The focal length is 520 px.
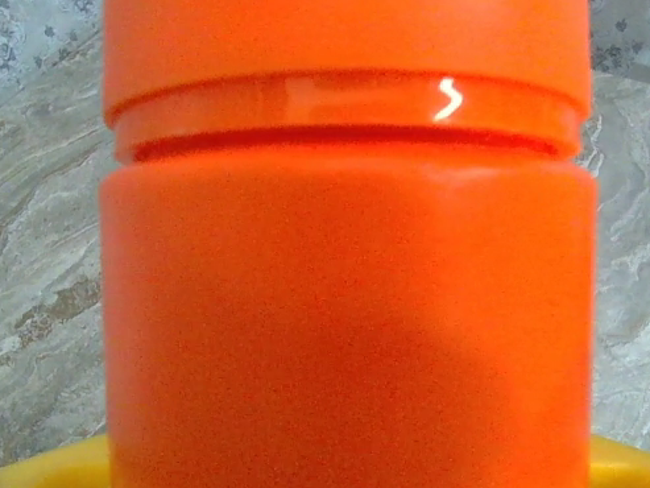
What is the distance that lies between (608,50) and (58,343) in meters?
0.626

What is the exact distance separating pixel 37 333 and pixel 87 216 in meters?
0.102

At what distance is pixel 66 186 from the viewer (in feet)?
1.428

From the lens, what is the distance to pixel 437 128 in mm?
47

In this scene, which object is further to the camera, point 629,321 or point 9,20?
point 9,20

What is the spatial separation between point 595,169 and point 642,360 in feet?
0.592

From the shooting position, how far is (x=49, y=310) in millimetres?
365

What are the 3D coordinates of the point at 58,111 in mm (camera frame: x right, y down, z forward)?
(-250, -125, 493)

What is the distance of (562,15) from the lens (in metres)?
0.051

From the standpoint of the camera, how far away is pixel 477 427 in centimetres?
4.8

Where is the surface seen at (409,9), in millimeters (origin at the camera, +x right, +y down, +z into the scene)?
(7, -21, 45)

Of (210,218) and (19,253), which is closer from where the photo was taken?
(210,218)

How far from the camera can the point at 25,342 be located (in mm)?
350

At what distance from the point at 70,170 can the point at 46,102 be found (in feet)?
0.340

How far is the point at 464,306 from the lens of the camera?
47mm

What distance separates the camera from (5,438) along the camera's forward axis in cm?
31.3

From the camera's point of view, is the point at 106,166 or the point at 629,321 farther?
the point at 106,166
